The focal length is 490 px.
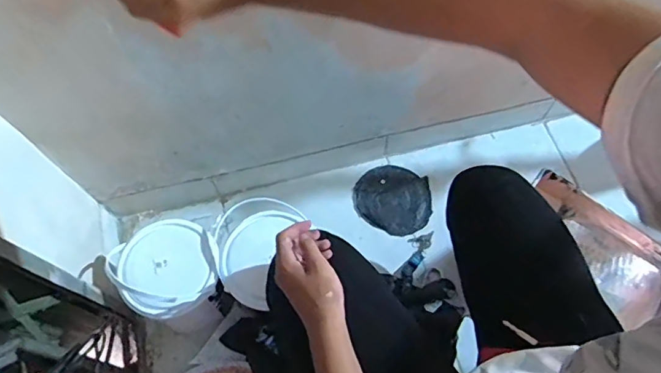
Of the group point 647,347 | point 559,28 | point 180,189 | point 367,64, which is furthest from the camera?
point 180,189

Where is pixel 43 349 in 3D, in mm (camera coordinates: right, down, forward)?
(-398, 225, 668)

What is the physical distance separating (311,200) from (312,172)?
0.072 meters

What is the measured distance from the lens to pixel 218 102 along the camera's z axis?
855 mm

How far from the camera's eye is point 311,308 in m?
0.595

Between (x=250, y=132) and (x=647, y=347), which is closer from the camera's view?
(x=647, y=347)

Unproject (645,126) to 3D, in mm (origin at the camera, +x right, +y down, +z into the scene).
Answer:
(196, -37, 304)

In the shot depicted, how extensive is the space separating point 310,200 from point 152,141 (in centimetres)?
38.5

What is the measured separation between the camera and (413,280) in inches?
39.66

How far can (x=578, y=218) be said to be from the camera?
40.19 inches

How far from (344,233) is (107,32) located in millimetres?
623

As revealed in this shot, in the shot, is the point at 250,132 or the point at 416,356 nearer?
the point at 416,356

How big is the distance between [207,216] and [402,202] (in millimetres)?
436

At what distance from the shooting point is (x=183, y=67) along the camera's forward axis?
0.750 m

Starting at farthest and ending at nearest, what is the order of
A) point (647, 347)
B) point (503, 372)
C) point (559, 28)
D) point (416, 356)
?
point (416, 356) > point (503, 372) > point (559, 28) > point (647, 347)

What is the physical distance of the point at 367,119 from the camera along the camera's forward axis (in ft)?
3.336

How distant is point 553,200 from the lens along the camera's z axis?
105.3 cm

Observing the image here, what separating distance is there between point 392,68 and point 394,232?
1.160ft

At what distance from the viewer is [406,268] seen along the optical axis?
1029mm

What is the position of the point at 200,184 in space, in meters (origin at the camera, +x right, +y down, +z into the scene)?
(-0.281, -0.005, 1.048)

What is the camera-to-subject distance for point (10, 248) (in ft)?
2.061

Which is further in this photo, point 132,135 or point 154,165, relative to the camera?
point 154,165

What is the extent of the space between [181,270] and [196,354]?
20.2 cm
